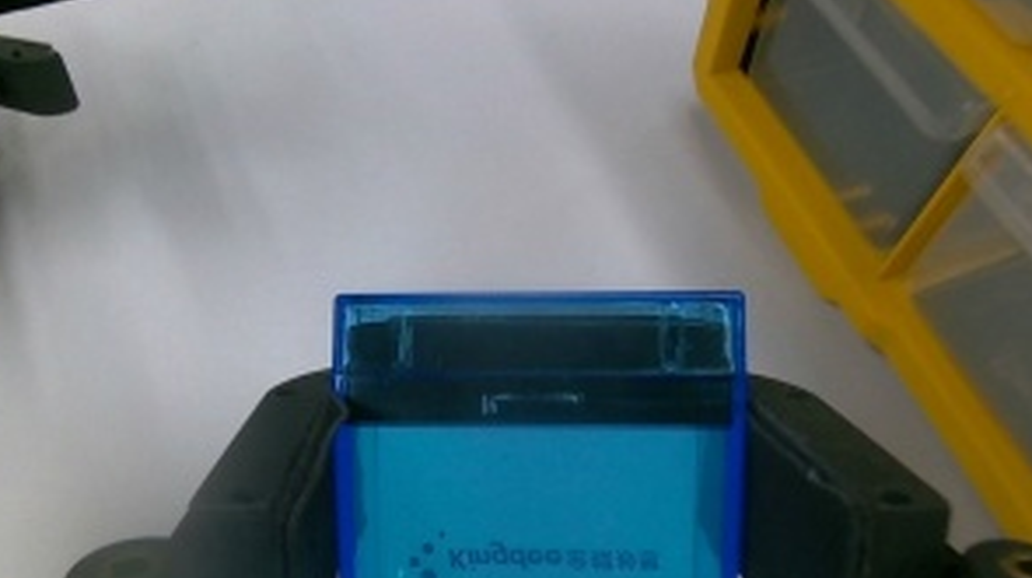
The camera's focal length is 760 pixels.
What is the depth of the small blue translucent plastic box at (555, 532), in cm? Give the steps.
Physical size ≈ 4.5 cm
Endpoints: (342, 535), (741, 531)
Size in pixels = sqrt((741 - 342)^2 + (535 - 531)^2) = 399 px
Distance = focal length * physical size / size in pixels = 760 * 4.5 / 399 = 8.6 cm
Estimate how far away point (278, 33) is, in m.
0.405
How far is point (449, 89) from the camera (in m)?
0.379
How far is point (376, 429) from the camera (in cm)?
8.3
